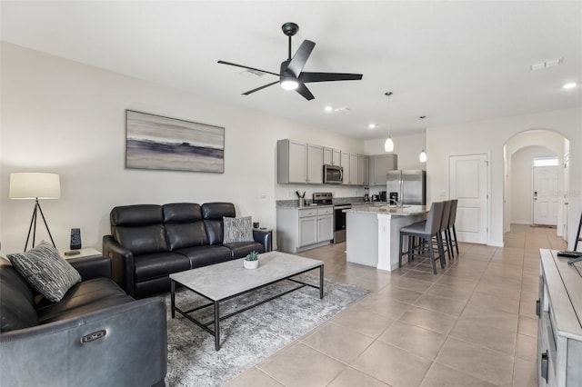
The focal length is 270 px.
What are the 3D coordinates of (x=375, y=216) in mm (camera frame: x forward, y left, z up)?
(4375, -1341, -370)

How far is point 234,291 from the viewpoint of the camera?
2.20m

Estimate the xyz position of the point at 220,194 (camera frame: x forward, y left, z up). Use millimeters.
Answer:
(4680, 1201, -23)

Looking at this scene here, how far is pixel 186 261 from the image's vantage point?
322 centimetres

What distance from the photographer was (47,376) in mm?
1245

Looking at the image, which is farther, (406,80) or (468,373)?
(406,80)

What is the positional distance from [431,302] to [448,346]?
89 cm

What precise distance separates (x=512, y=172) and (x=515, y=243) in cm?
446

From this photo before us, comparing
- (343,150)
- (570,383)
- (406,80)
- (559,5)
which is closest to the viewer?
(570,383)

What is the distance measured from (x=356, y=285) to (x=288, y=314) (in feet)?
3.81

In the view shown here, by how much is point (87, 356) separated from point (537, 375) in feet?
8.67

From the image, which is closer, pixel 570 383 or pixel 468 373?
pixel 570 383

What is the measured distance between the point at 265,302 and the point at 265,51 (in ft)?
8.79

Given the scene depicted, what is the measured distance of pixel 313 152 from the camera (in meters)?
6.04

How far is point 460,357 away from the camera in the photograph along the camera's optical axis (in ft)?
6.57

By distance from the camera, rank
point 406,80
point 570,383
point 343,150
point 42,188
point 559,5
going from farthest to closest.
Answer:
1. point 343,150
2. point 406,80
3. point 42,188
4. point 559,5
5. point 570,383

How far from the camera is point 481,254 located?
5086 millimetres

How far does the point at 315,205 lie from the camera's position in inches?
227

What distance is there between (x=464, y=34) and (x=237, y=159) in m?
3.60

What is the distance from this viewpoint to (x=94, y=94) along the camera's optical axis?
3.34m

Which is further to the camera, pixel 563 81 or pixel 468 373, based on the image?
pixel 563 81

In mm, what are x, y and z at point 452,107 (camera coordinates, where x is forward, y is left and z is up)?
(4961, -2917, 1553)

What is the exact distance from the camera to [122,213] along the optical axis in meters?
3.36
